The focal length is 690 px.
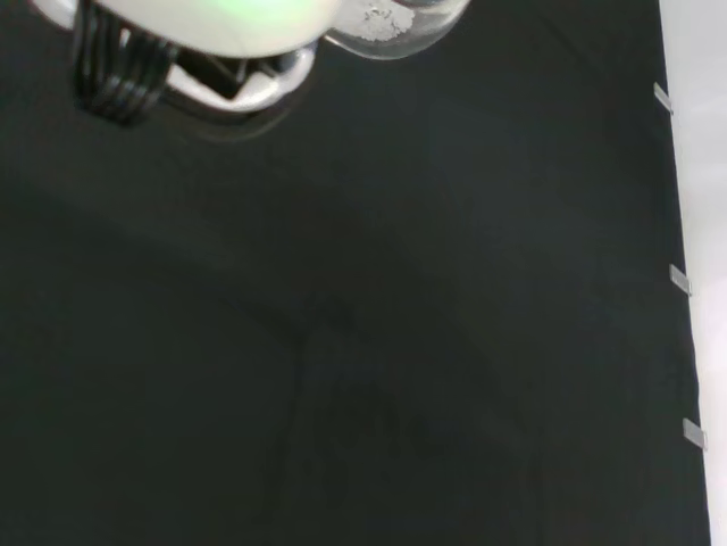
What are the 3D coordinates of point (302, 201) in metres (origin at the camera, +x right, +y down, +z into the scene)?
(-0.037, -0.042, 0.404)

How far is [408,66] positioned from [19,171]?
0.302 meters

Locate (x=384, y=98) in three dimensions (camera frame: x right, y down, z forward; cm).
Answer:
(1.2, -12.2, 48.3)

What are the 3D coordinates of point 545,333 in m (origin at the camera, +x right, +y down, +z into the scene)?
(0.140, 0.047, 0.545)

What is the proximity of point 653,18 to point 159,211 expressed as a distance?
0.819m

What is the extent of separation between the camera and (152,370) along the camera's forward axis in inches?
12.31

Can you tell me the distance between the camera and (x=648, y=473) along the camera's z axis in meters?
0.597

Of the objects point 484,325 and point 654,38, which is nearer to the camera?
point 484,325

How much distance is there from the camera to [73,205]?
30.8 cm

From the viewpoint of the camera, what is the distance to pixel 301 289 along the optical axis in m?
0.386

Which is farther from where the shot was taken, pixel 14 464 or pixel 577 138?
pixel 577 138

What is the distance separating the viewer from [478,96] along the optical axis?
572 mm

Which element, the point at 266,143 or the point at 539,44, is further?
the point at 539,44

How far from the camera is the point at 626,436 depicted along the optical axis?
0.587 m

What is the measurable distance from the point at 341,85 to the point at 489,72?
0.188 metres

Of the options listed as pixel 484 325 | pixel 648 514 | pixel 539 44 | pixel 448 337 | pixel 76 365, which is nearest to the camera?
pixel 76 365

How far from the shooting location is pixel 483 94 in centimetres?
57.7

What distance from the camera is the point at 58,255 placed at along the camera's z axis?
0.297 meters

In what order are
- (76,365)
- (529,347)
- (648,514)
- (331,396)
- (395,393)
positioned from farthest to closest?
(648,514), (529,347), (395,393), (331,396), (76,365)

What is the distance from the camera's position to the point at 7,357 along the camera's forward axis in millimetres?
273

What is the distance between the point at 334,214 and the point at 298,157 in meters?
0.040

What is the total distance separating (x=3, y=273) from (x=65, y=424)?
65 millimetres

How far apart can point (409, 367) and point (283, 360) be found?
3.81 inches
